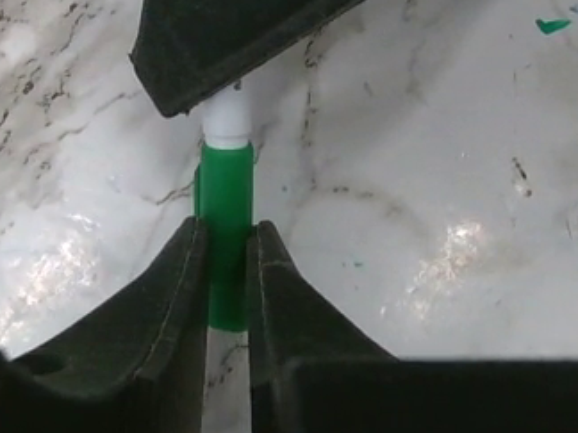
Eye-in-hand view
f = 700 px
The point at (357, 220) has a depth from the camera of 168 mm.
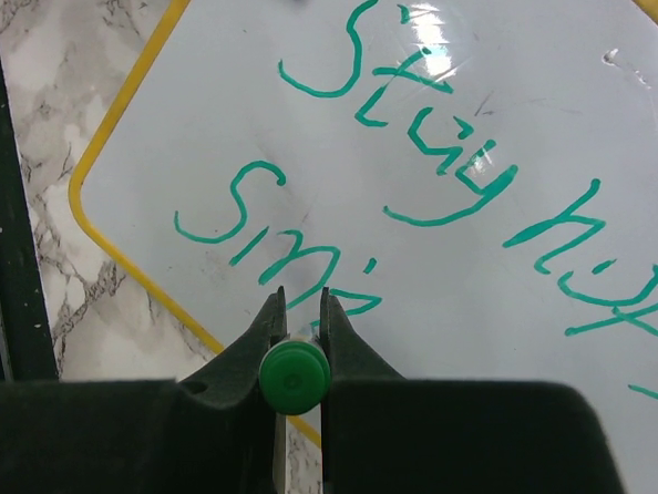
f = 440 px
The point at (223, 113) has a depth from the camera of 172 mm.
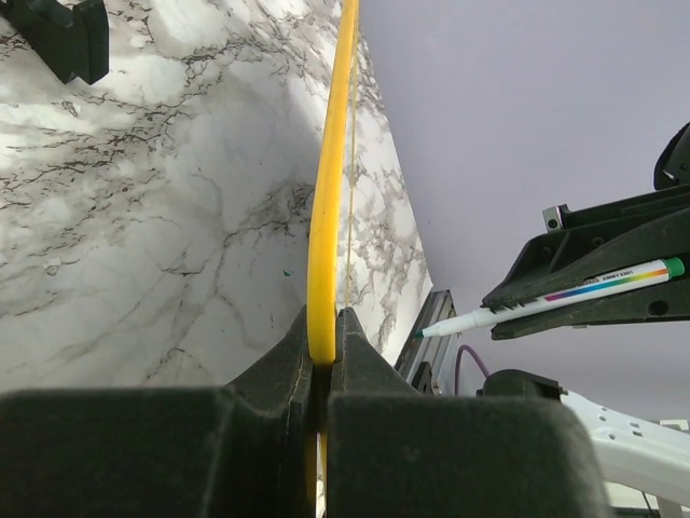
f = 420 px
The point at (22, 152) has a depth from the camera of 155 mm.
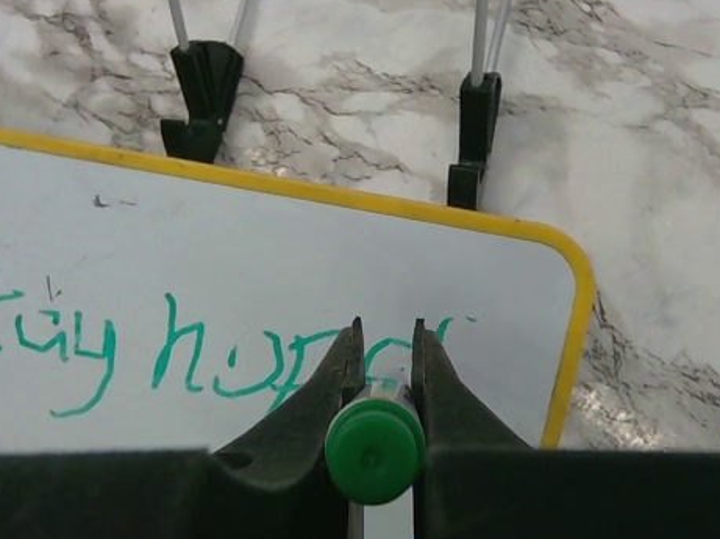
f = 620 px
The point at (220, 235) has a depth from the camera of 213 mm.
